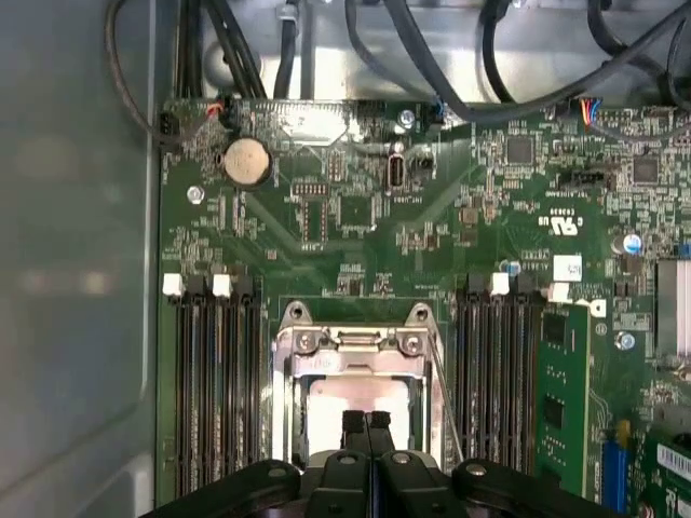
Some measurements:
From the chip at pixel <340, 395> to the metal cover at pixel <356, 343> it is 0.9 in.
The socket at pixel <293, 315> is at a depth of 7.6 in.
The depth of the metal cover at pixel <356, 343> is 7.3 in.
